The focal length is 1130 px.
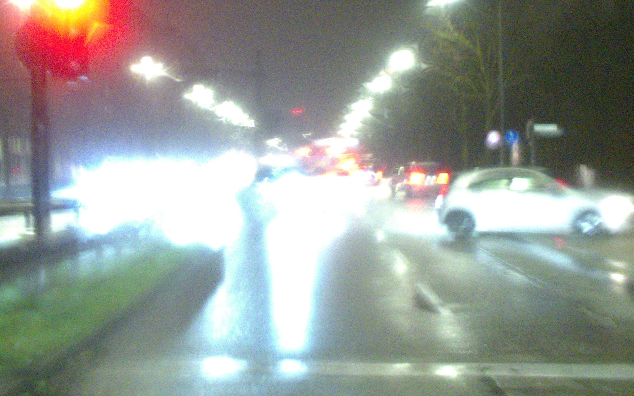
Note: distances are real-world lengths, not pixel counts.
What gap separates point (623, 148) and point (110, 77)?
56.3 m

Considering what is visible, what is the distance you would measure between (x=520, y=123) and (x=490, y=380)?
4842 cm

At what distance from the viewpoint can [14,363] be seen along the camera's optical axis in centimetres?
775

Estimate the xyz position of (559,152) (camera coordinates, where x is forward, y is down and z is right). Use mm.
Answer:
(49011, -1801, 10587)

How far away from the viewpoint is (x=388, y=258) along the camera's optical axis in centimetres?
1907

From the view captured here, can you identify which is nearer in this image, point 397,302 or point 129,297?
point 129,297

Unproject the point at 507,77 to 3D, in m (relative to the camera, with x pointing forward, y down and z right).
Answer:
(60.36, -6.20, 10.25)

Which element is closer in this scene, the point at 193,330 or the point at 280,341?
the point at 280,341

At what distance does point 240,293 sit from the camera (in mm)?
14242

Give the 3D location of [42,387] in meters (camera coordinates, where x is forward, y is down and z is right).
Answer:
(7.48, 1.27, -1.80)

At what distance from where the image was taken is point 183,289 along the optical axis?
1436 centimetres

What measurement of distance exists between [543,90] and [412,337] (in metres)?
46.4

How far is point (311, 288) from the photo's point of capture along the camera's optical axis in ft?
47.5

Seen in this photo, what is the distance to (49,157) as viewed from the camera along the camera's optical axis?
39.6ft

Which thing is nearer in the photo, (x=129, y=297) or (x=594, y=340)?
(x=594, y=340)

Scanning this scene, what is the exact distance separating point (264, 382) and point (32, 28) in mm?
5679

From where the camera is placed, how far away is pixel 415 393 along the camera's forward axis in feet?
25.8

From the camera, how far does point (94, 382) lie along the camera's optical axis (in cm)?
816

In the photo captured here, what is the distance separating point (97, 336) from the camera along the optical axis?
950cm

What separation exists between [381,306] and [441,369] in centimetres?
391

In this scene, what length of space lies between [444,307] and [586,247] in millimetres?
8994

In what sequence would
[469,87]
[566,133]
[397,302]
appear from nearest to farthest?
[397,302]
[566,133]
[469,87]

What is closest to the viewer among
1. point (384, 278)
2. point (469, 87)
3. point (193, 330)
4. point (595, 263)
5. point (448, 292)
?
point (193, 330)
